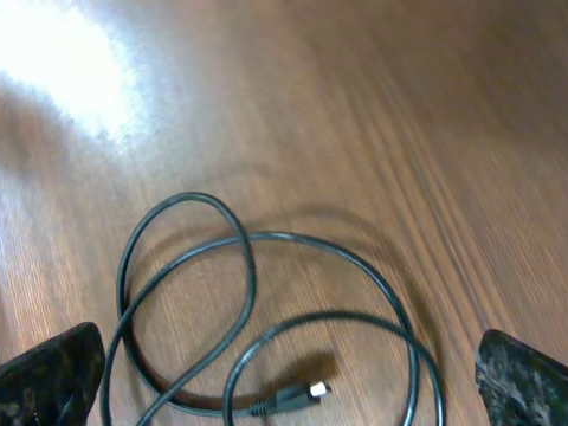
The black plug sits 16 cm from the gripper's fingertips.
